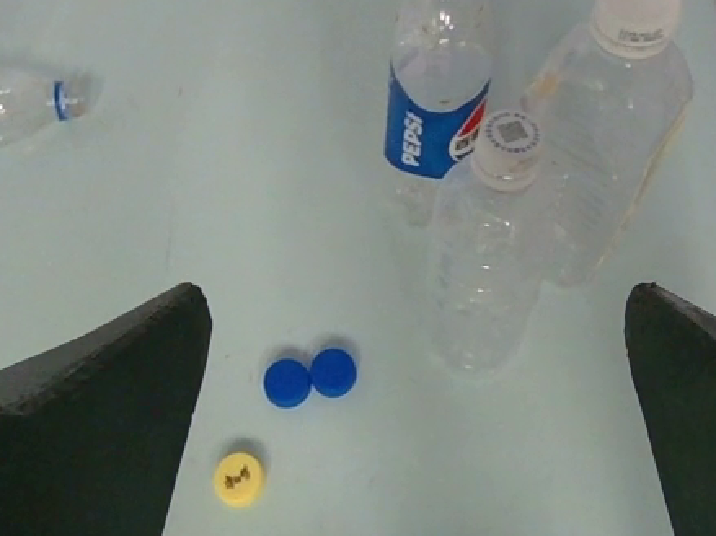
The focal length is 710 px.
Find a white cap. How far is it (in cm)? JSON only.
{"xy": [633, 23], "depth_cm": 32.3}
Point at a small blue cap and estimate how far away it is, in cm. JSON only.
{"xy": [331, 365], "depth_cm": 45.8}
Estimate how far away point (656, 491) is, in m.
0.434
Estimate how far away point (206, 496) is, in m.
0.423
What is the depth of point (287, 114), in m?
0.578
